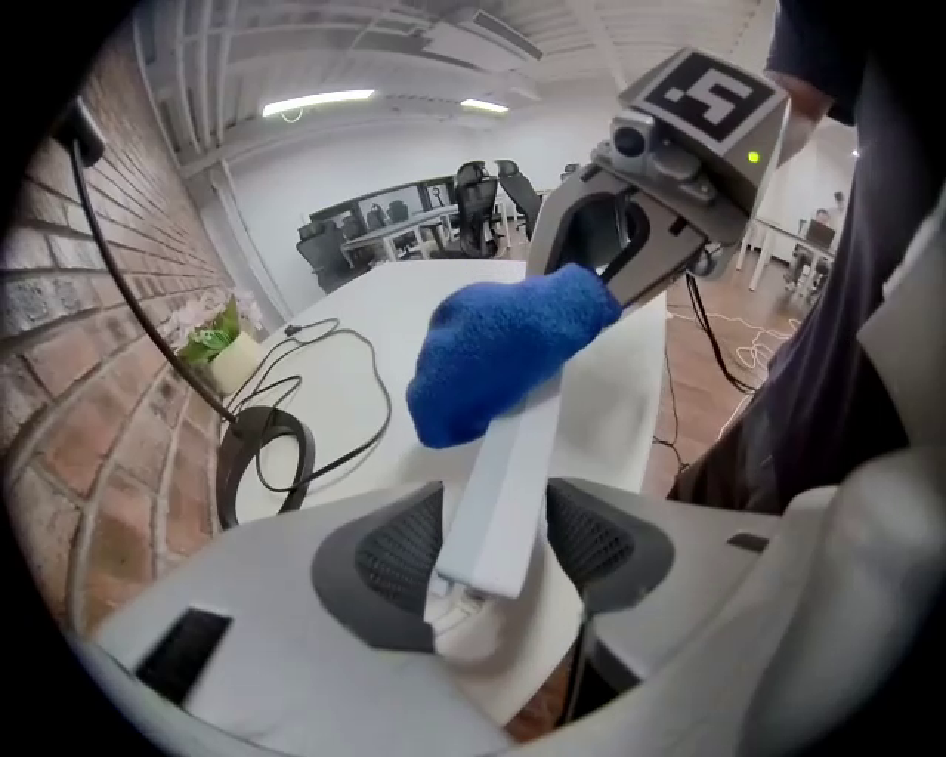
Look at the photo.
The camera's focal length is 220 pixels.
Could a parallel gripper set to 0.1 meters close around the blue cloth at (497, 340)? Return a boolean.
true
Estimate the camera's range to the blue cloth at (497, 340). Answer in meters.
about 0.083 meters
